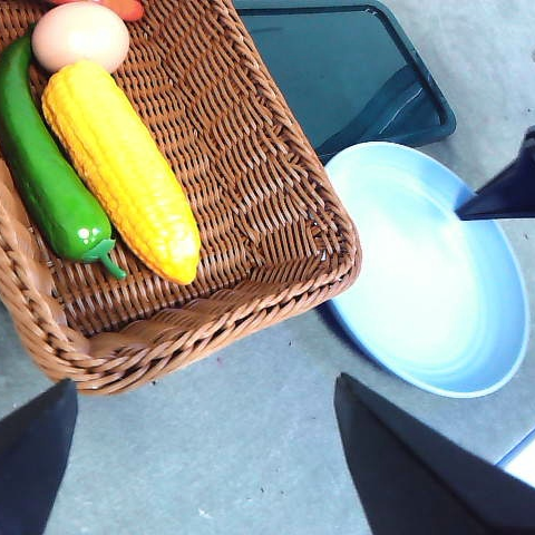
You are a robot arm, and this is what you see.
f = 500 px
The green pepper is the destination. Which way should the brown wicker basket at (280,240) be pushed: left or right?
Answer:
left
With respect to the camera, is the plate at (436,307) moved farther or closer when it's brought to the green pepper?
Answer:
closer
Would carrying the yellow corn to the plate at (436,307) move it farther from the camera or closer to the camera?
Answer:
farther
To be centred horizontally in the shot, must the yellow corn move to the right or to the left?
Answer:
right
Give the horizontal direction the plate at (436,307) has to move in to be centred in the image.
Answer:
left
